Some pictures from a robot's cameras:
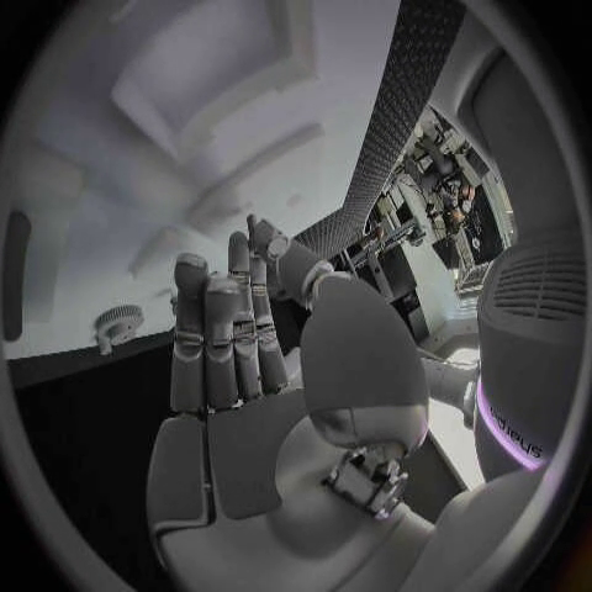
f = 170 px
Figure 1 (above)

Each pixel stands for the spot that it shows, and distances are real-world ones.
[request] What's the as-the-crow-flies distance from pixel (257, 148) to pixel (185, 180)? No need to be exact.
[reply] 2 inches
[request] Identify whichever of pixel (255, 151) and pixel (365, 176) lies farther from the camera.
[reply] pixel (365, 176)
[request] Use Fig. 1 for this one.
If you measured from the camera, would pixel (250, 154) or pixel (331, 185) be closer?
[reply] pixel (250, 154)
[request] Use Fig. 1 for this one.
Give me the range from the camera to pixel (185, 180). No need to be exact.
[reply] 3 inches
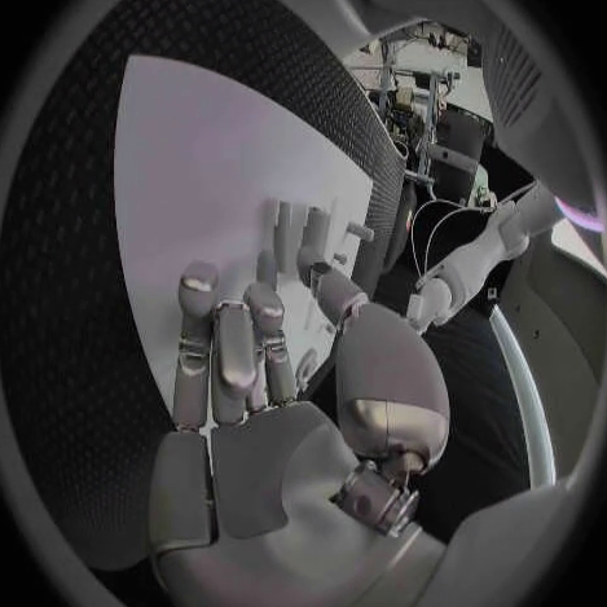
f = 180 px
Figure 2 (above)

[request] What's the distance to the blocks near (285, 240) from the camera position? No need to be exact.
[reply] 6 inches
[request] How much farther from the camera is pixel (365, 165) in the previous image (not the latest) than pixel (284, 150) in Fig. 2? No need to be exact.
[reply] 2 inches
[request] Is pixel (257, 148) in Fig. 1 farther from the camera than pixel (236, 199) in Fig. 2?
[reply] no
